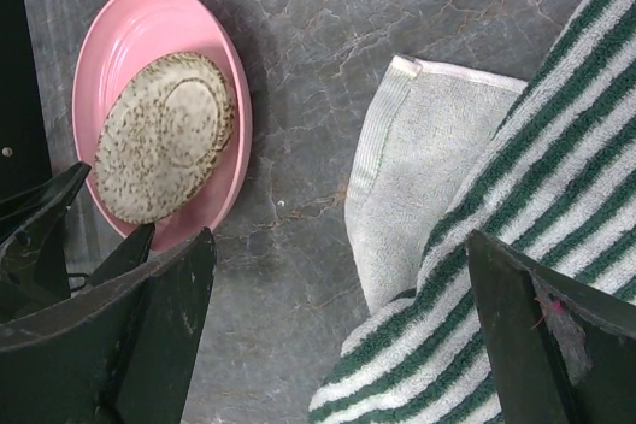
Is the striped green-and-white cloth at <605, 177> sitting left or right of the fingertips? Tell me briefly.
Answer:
My answer: right.
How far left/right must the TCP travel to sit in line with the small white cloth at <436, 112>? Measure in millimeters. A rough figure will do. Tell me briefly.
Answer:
Should be 50 millimetres to the right.
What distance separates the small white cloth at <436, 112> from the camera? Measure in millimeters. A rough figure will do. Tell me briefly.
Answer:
It's about 251 millimetres away.
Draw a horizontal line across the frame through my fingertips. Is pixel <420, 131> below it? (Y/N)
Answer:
N.
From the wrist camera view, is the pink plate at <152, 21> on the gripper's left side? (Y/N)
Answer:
Y
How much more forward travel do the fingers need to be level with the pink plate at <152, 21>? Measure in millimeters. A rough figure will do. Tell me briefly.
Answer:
Roughly 246 millimetres.
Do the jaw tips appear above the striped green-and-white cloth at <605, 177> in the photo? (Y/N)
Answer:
N.
